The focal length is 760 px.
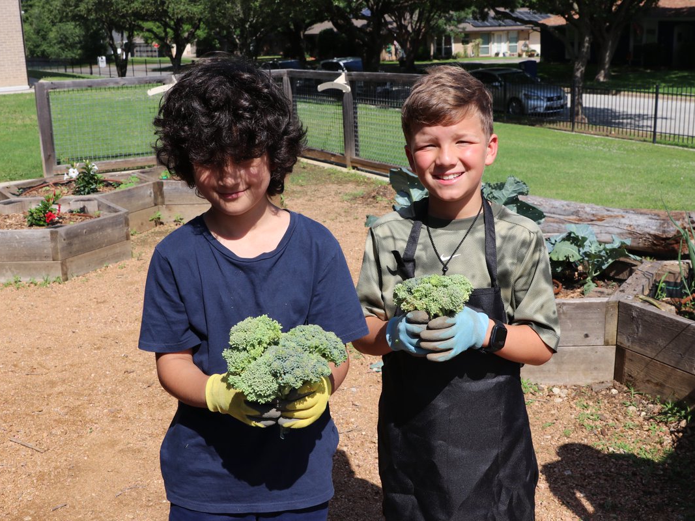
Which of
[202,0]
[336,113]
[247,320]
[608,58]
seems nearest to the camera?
[247,320]

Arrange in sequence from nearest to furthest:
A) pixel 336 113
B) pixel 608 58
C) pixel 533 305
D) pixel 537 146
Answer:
pixel 533 305
pixel 336 113
pixel 537 146
pixel 608 58

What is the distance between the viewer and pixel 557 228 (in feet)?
18.7

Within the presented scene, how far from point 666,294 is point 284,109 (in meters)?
3.60

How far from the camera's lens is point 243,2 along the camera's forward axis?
37.8m

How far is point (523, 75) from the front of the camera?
82.1 ft

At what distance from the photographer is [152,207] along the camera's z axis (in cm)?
883

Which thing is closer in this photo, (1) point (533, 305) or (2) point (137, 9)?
(1) point (533, 305)

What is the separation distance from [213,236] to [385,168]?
9.23 metres

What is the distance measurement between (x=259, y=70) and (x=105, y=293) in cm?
485

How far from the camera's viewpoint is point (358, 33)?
3803cm

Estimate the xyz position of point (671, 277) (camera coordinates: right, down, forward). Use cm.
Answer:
(217, 12, 507)

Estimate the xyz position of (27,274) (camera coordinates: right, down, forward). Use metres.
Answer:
(-2.96, 0.13, 6.99)

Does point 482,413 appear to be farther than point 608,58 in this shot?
No

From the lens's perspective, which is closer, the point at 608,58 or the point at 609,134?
the point at 609,134

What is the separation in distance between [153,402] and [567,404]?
2565 millimetres

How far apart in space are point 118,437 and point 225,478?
2436 mm

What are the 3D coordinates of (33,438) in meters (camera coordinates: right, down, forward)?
(-1.81, 1.03, 4.38)

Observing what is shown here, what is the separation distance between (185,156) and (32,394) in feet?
11.0

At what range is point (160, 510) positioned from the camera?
3.65 metres

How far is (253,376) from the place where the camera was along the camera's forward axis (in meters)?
1.85

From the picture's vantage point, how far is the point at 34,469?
13.3 ft

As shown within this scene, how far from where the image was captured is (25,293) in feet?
22.0
